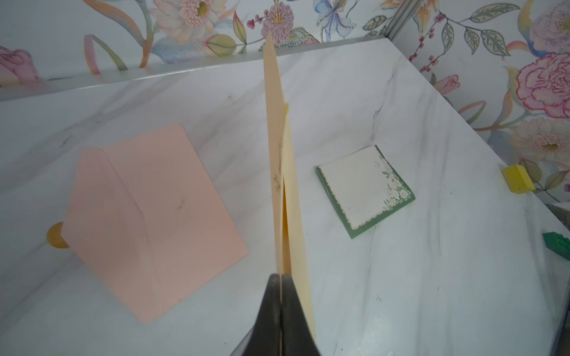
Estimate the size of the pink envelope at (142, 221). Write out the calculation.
Actual size ≈ 21.8 cm
Opposite edges: (101, 147), (185, 297)
Size in pixels = √((185 − 101)² + (297 − 147)²) = 172 px
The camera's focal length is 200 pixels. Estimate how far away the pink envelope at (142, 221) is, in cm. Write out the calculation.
Depth = focal length × actual size / size in pixels = 200 × 21.8 / 172 = 25.3 cm
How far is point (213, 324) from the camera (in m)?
0.226
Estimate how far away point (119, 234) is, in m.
0.237
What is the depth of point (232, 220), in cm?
27.9
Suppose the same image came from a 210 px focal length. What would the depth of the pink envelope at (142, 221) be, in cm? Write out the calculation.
Depth = focal length × actual size / size in pixels = 210 × 21.8 / 172 = 26.6 cm
